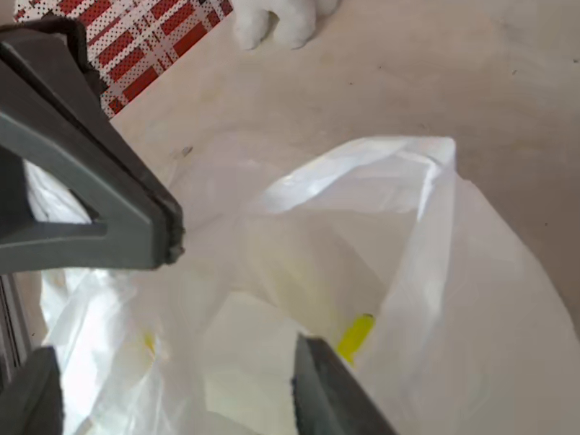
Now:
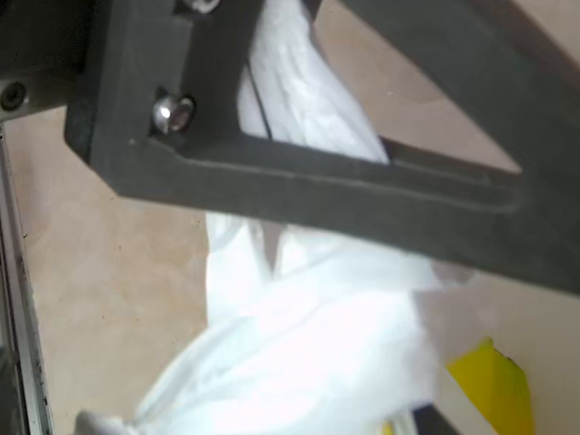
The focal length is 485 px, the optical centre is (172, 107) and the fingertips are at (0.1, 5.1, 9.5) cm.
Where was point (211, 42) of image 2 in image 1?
out of view
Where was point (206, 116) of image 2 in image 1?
[8, 218]
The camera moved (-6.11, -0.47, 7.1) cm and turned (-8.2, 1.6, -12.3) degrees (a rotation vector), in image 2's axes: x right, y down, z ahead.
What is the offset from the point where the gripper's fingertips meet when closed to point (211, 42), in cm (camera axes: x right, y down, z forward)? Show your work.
Match in image 1: out of view, so can't triangulate
Depth by eye ≈ 8.2 cm
Right of the camera = (x − centre x) × depth / focal length = (211 − 172) × 8.2 / 485 = 0.7 cm
Down from the camera = (y − centre y) × depth / focal length = (42 − 107) × 8.2 / 485 = -1.1 cm
Offset = (right, down, depth) − fingertips = (0.7, -1.1, 8.2) − (0.1, 5.1, 9.5) = (0.6, -6.2, -1.3) cm
Would the fingertips close on that exact spot? no
